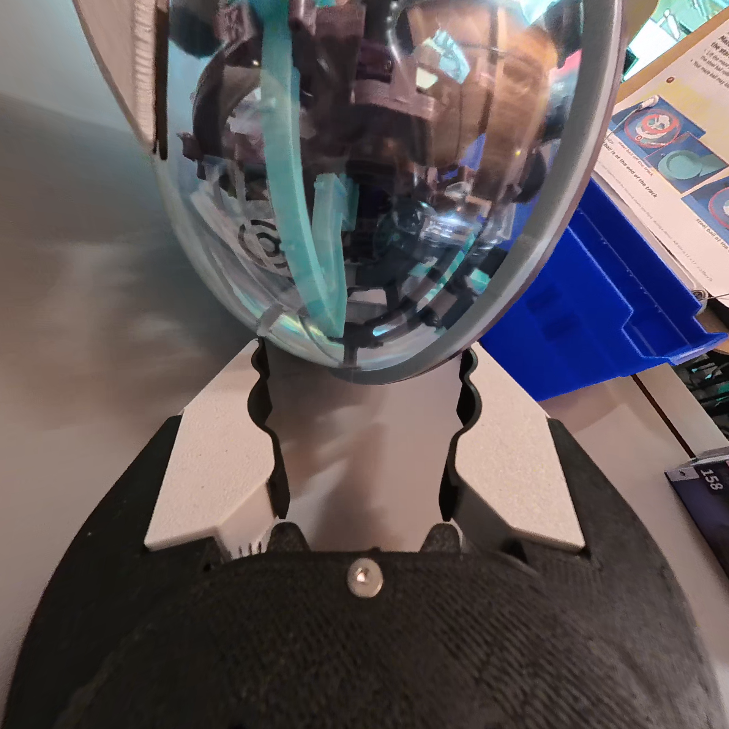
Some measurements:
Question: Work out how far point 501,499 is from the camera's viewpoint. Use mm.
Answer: 66mm

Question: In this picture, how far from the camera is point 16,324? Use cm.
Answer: 12.3cm

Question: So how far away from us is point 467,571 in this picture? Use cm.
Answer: 5.0cm

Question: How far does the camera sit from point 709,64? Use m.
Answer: 0.324m

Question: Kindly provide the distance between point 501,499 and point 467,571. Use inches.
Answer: 0.8in

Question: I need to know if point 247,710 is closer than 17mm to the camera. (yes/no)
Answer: no

